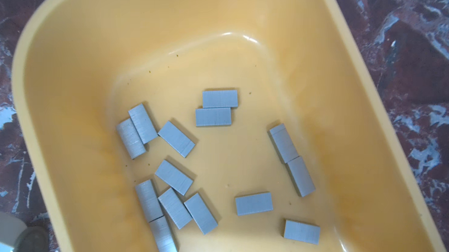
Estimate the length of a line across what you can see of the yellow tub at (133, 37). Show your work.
Actual size ≈ 18.0 cm
Edges: (29, 151), (402, 151)
Size in pixels = 402 − 29 = 373 px
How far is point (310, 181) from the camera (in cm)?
15.7
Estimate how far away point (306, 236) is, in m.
0.154
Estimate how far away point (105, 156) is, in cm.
14.1
